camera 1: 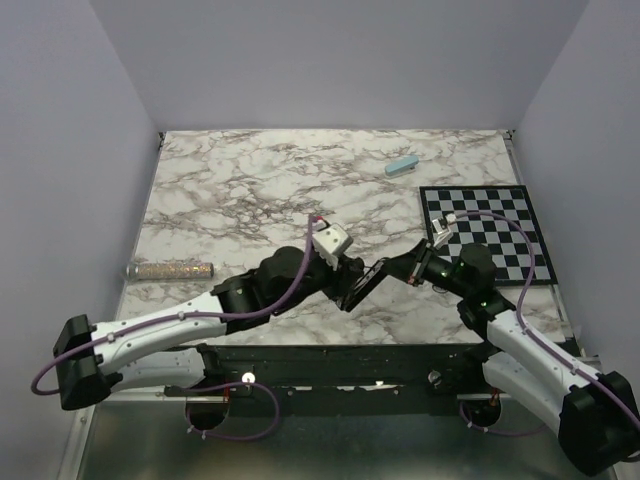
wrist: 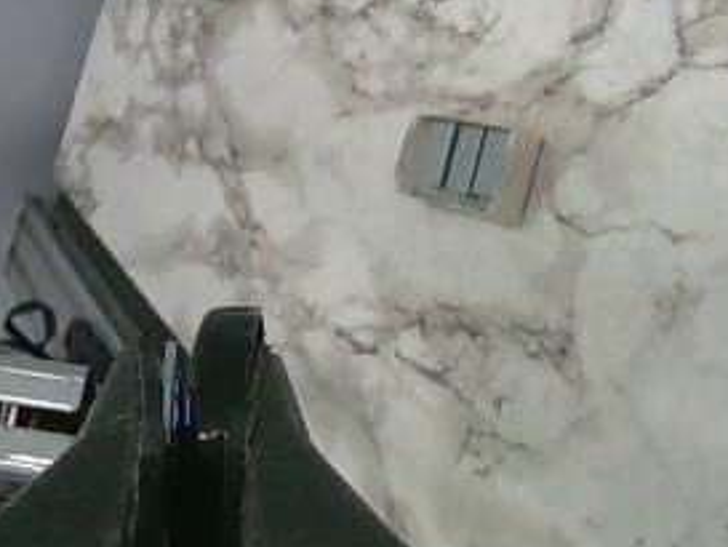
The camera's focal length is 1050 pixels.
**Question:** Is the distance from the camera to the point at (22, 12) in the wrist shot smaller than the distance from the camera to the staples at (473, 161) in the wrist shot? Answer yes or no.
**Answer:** No.

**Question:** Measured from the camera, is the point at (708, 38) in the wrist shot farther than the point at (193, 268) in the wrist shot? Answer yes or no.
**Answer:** No.

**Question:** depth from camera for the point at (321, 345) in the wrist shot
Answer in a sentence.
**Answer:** The camera's distance to the point at (321, 345) in the wrist shot comes out to 42.8 cm.

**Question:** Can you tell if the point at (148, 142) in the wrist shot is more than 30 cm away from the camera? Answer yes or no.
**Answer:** Yes.

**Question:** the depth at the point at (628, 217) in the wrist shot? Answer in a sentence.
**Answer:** Judging by eye, the point at (628, 217) in the wrist shot is 31.0 cm from the camera.

